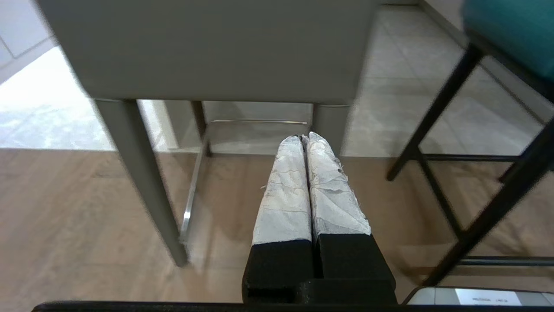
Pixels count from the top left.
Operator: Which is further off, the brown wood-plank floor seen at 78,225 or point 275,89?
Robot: brown wood-plank floor seen at 78,225
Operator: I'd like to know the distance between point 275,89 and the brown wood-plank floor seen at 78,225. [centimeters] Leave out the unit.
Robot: 82.5
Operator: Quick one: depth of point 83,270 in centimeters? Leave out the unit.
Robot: 75.1
